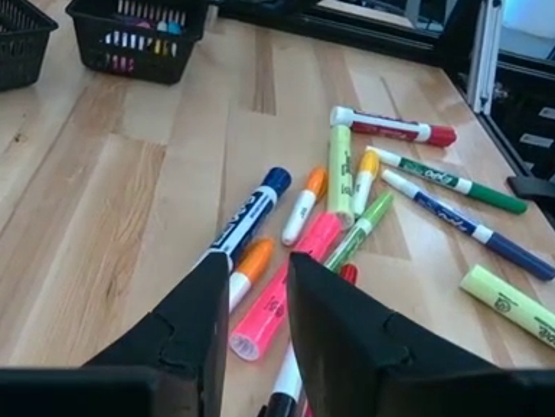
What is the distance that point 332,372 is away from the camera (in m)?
0.080

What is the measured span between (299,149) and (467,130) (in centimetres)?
21.2

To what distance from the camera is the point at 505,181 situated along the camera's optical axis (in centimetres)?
44.5

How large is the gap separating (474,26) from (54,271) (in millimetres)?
558

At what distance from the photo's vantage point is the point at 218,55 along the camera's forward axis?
48.5cm

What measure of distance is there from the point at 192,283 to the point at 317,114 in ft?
1.227

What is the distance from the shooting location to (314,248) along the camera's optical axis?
0.945ft

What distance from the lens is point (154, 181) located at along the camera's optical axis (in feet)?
1.019

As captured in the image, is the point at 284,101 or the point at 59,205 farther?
the point at 284,101

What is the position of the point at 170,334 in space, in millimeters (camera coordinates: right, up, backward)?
(-15, -18, -66)

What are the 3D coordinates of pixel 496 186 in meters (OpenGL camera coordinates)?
(0.188, 0.019, -0.431)

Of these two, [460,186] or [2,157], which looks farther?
[460,186]

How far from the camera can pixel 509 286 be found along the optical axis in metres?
0.309

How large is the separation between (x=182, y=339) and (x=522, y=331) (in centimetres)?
29.6

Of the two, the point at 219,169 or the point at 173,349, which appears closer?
the point at 173,349

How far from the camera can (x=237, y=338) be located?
0.755ft

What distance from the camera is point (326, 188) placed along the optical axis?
0.356 meters

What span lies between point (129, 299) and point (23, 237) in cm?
7.1

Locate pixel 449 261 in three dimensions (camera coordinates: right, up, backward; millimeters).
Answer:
(115, -36, -335)

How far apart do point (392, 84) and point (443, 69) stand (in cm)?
11.8

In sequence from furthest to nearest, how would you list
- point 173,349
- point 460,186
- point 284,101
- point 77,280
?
point 284,101, point 460,186, point 77,280, point 173,349

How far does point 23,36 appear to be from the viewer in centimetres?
31.3

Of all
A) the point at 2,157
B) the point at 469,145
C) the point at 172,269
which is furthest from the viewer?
the point at 469,145
